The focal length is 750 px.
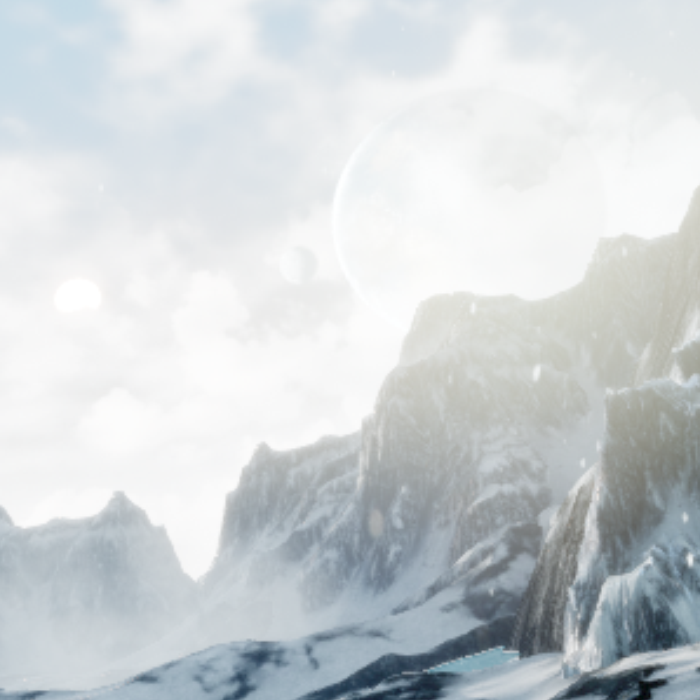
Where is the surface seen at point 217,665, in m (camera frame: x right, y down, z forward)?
(-5.77, 14.60, 40.67)

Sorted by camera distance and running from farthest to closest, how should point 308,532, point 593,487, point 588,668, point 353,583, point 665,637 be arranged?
point 308,532 > point 353,583 > point 593,487 > point 588,668 > point 665,637

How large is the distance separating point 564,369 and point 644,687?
65.7 metres

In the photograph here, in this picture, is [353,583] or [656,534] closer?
[656,534]

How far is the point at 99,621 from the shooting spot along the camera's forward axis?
298ft

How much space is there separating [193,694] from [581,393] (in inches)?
1673

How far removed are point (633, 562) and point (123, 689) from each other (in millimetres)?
26991

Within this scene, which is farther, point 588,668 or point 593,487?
point 593,487

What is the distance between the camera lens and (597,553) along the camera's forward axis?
932 inches

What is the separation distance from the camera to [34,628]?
90.6 meters

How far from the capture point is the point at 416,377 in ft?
253

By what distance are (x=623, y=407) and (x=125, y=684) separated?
90.9 ft

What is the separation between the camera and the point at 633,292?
241ft

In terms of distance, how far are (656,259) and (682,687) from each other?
67.9 meters

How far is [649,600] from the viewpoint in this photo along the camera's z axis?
19197mm

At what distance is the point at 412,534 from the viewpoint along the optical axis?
65596 mm

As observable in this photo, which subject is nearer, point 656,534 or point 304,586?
point 656,534

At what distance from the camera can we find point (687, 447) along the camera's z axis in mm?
23924

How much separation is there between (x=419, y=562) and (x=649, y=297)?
33.5 meters

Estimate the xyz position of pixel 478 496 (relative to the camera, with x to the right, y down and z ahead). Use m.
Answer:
(10.10, 10.66, 58.38)

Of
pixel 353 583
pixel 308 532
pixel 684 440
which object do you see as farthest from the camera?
pixel 308 532

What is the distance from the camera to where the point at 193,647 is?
71.9 m

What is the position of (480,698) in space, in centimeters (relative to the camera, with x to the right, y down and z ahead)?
(375, 917, 2180)
